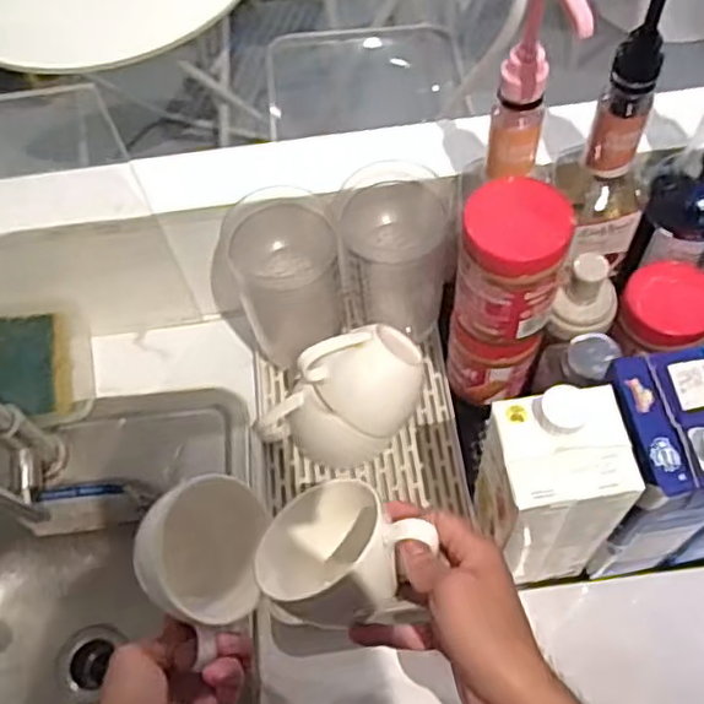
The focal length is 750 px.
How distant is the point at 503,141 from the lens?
52.4cm

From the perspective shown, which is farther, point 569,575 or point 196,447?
point 196,447

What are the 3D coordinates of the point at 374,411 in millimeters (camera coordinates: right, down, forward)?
(19, 49, 623)

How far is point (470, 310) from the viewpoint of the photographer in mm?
551

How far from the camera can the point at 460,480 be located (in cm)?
63.6

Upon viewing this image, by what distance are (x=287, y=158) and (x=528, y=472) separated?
1.127 ft

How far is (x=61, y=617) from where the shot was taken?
76.5 centimetres

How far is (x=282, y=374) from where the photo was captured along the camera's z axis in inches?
27.34

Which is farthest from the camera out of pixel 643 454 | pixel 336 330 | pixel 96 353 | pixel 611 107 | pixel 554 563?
pixel 96 353

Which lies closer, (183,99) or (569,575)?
(569,575)

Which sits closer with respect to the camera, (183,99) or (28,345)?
(28,345)

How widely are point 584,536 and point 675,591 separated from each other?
90 millimetres

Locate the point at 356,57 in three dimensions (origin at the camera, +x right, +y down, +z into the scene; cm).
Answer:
(0.9, -64.4, 164.4)

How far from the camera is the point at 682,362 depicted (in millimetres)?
477

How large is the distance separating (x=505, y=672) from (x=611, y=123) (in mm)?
363

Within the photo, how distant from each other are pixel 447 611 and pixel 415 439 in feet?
0.855

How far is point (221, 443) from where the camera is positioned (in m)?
0.680

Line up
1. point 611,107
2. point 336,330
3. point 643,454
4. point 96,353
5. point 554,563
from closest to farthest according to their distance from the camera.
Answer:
point 643,454
point 611,107
point 554,563
point 336,330
point 96,353

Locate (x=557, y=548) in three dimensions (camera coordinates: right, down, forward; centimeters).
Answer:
(15.9, 15.2, 58.2)

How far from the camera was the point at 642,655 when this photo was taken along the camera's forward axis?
1.900 ft

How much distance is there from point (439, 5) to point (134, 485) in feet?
3.980

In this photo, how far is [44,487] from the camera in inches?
25.92

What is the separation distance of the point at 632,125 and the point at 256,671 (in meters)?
0.488
